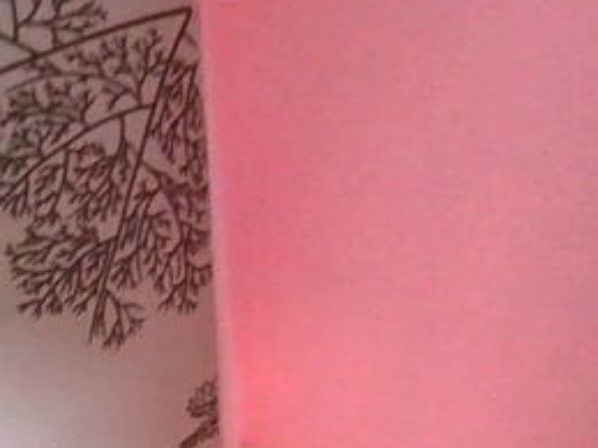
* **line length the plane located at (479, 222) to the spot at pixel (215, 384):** 4.6 centimeters
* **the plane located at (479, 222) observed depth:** 12.9 centimeters
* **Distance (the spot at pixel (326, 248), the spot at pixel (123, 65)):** 3.7 centimeters
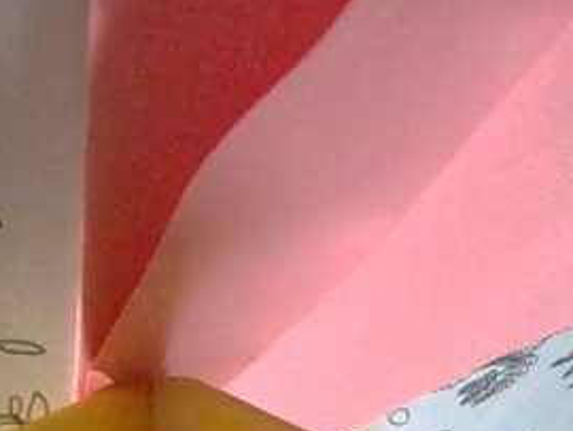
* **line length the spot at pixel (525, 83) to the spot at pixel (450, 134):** 1.4 centimeters
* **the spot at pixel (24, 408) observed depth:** 8.3 centimeters
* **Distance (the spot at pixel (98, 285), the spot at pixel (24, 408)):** 1.5 centimeters
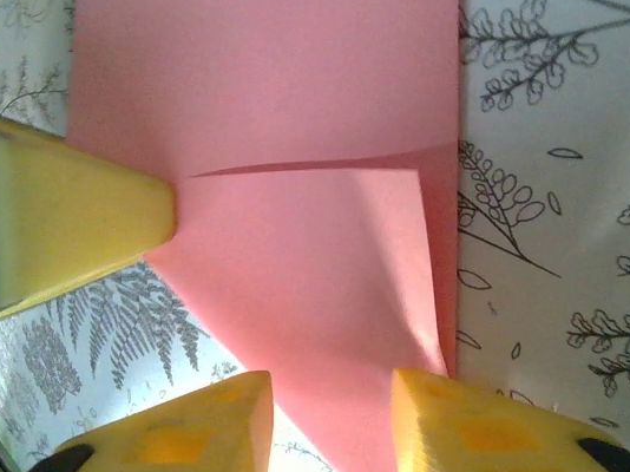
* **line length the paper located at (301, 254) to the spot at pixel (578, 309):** 5.8 centimeters
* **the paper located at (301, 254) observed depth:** 10.8 centimeters
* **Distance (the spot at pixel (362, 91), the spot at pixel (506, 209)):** 3.6 centimeters
